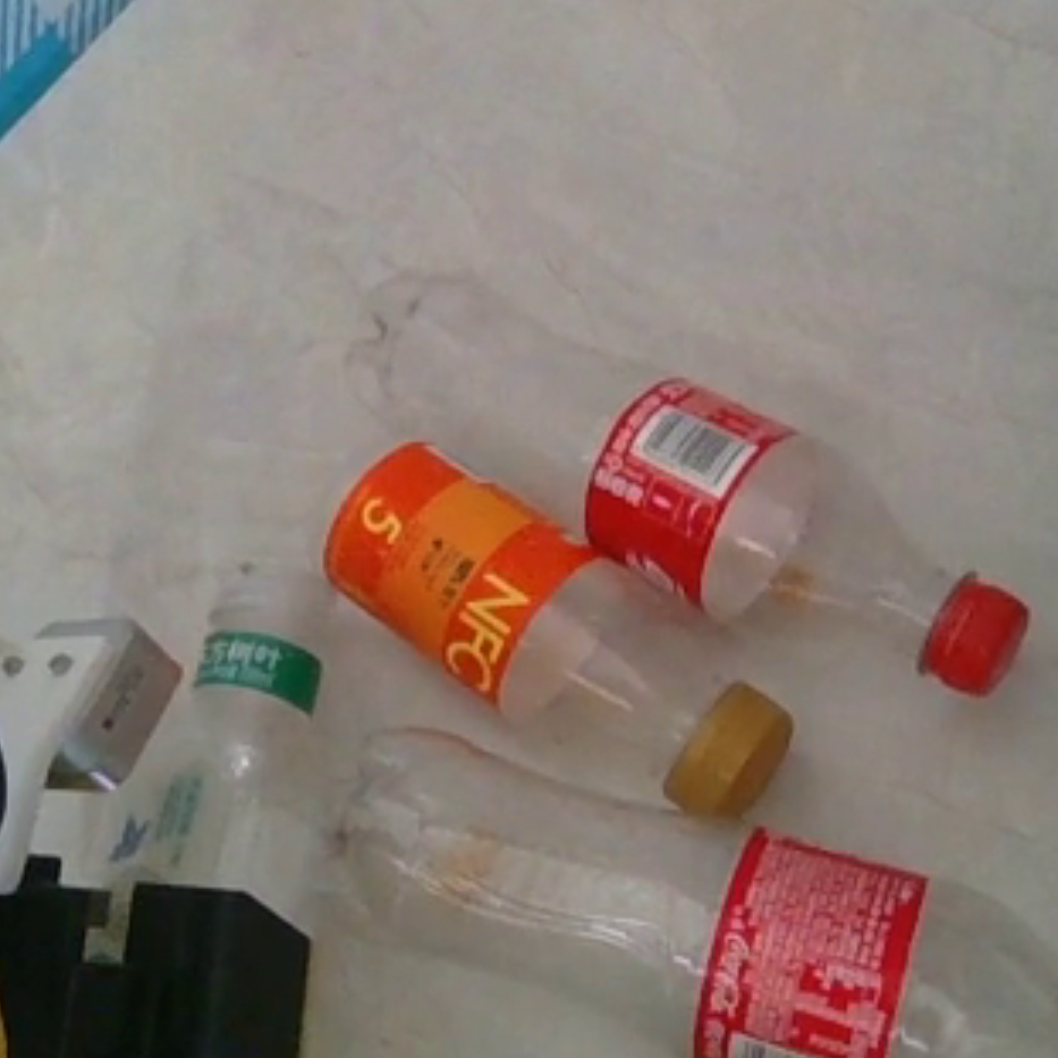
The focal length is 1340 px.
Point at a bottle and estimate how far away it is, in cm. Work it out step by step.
Location: (743, 515)
Endpoints: (645, 572), (730, 401)
Apparent size = sqrt((730 - 645)^2 + (572 - 401)^2) = 191 px
Real size: about 5.7 cm
Distance = focal length * real size / apparent size = 1340 * 5.7 / 191 = 40.0 cm
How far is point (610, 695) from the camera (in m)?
0.40
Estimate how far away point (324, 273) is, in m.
0.56
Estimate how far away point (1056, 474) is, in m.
0.42
